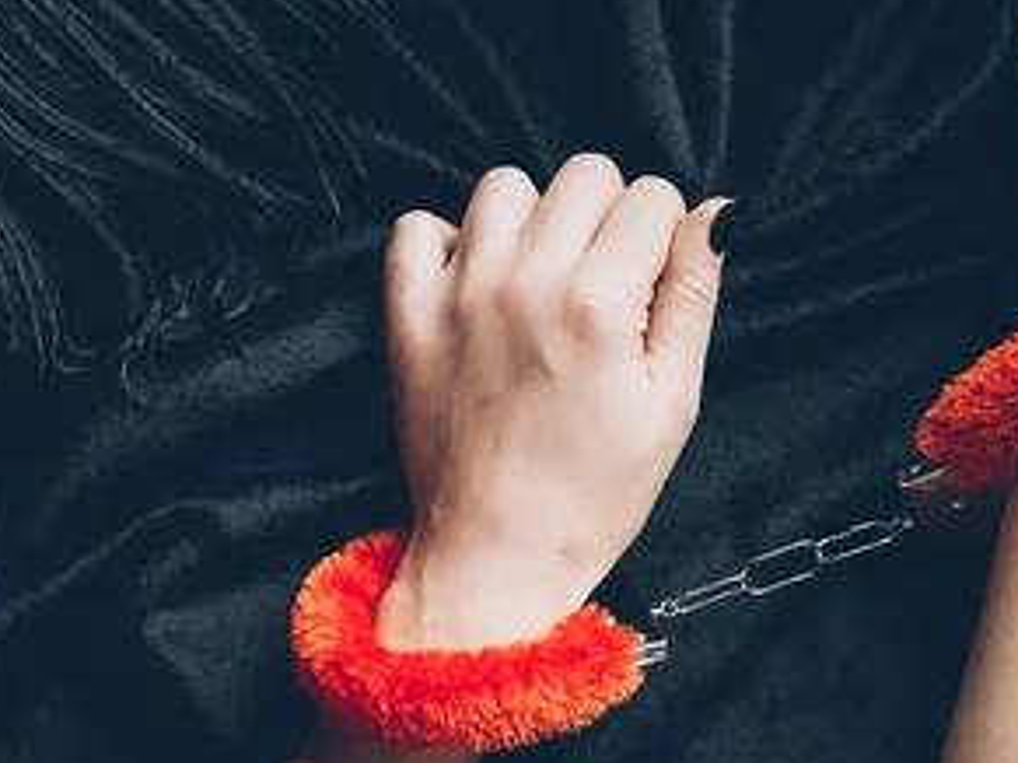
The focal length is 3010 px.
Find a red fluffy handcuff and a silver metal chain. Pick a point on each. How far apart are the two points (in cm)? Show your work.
Red fluffy handcuff: at (949, 439), depth ≈ 74.5 cm
Silver metal chain: at (809, 554), depth ≈ 78.6 cm
Difference in the image plane ≈ 4.2 cm
Depth difference = 78.6 − 74.5 = 4.1 cm
Total distance = √(difference in the image plane² + depth difference²) = √(4.2² + 4.1²) = 5.9 cm
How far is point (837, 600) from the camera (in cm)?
78.4
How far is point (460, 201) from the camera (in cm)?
79.9
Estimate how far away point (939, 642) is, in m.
0.774
